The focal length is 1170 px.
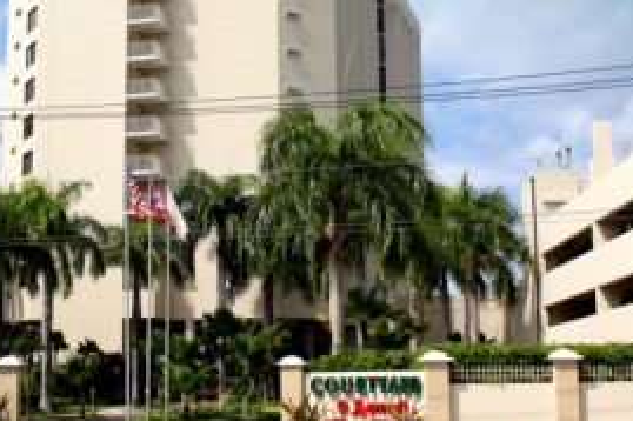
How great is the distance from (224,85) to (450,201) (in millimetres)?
17389

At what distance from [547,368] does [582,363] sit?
0.90 metres

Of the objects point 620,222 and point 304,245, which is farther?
point 620,222

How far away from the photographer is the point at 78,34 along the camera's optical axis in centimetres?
7496

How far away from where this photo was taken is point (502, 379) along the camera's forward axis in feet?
103

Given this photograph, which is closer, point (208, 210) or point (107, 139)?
point (208, 210)

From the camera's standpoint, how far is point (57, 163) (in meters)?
74.2

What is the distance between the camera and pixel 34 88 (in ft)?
251

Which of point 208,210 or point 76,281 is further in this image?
point 76,281

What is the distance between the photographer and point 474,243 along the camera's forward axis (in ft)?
223

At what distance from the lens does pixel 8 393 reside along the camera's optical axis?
37275 millimetres

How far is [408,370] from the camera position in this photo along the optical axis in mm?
32668

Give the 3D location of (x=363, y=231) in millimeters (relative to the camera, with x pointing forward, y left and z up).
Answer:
(42473, -1676, -753)

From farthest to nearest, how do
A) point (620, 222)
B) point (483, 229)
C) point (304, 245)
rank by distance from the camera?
point (483, 229) > point (620, 222) > point (304, 245)

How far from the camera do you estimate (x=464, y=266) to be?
218ft

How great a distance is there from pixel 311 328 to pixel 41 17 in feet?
89.2

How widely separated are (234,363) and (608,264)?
17393mm

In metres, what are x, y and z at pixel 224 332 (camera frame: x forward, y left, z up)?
(50.89, 4.01, -5.32)

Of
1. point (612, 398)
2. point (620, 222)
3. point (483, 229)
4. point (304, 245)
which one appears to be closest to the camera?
point (612, 398)

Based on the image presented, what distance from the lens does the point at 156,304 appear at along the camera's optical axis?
69973 millimetres

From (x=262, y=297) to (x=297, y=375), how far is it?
29172mm

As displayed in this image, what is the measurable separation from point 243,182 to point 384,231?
66.2ft

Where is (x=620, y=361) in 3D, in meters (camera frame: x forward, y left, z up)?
(31.39, -7.89, -3.92)
